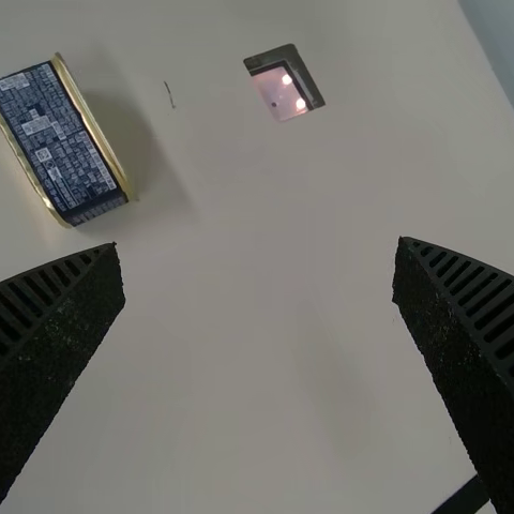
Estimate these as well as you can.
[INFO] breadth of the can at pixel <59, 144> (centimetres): 5.0
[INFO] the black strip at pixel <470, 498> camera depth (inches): 14.1
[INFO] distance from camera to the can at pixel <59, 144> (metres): 0.252
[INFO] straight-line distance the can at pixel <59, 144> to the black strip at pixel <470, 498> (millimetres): 419
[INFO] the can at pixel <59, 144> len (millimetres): 96
